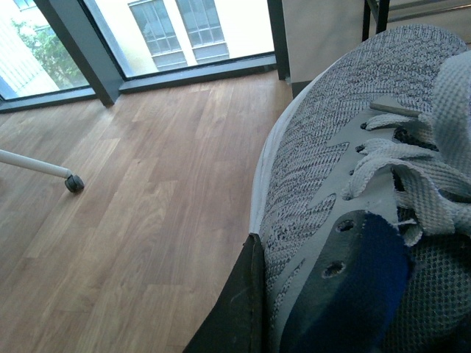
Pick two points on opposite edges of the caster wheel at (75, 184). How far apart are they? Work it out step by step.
Real size ≈ 6.2 cm
Endpoints: (68, 177), (81, 190)
Apparent size = √((81 - 68)² + (190 - 177)²) = 18 px
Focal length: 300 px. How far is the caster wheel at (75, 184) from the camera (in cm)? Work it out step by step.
Distance from the camera = focal length · real size / apparent size = 300 · 6.2 / 18 = 103.3 cm
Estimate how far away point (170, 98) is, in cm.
135.6
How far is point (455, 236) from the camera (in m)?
0.071
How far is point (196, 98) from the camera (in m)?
1.286
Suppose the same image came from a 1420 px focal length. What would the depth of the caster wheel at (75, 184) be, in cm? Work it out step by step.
Distance from the camera = focal length · real size / apparent size = 1420 · 6.2 / 18 = 489.1 cm
